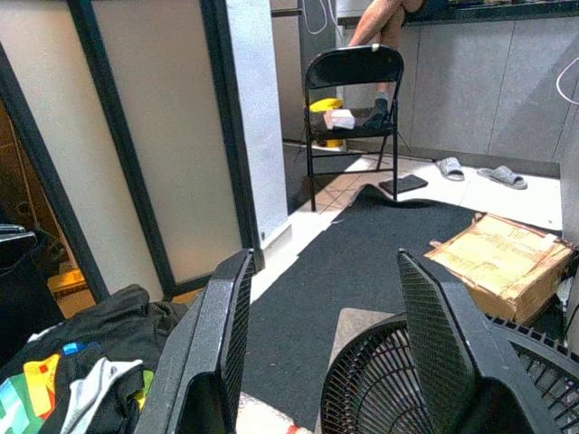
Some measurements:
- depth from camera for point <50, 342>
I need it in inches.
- approx. 18.2 inches
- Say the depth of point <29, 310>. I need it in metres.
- approx. 0.536 metres
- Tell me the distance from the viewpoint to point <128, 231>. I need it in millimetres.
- approx. 1037 millimetres
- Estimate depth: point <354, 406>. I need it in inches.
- approx. 16.9 inches
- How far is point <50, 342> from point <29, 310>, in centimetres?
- approx. 10.9 centimetres
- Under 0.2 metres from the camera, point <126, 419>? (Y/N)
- N
